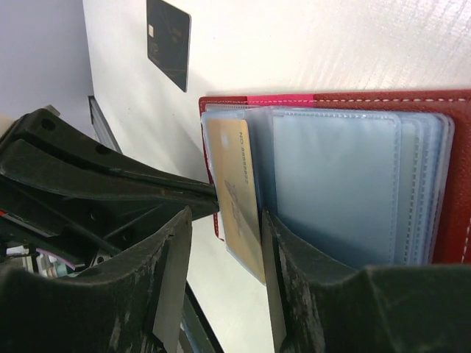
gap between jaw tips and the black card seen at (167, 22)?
About 16.2 cm.
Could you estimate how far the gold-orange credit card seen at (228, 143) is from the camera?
About 15.2 cm.
